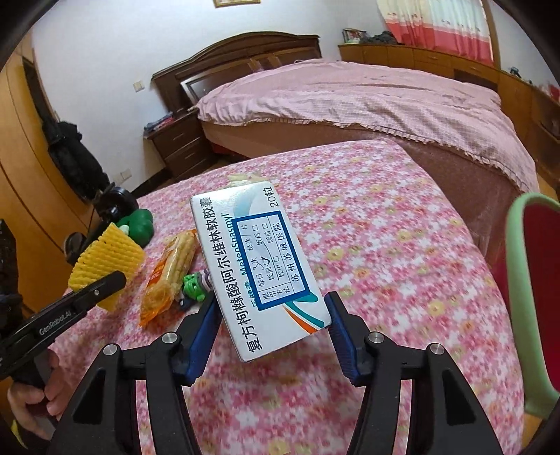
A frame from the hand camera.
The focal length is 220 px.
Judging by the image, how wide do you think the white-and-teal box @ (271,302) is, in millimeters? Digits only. 47
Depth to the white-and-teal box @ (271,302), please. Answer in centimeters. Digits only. 9.8
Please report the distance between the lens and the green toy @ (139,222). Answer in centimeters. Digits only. 25.2
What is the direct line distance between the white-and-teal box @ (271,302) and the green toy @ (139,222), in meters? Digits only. 0.245
